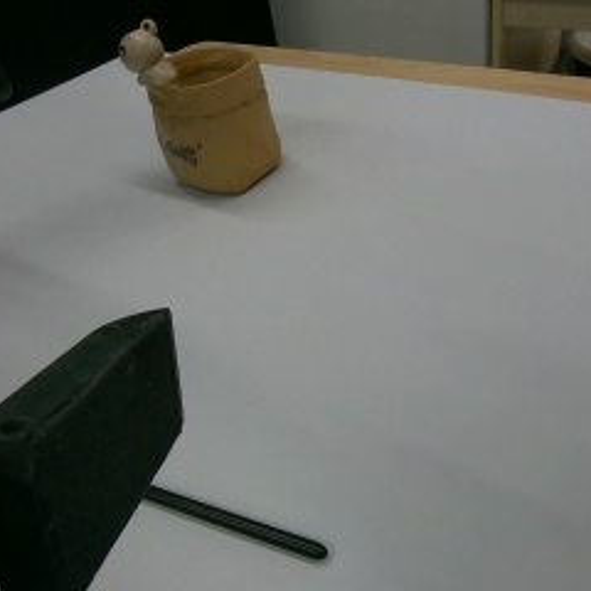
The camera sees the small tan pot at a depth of 33.0 cm.
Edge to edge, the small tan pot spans 7.4 cm.
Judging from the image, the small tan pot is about 10.7 cm long.
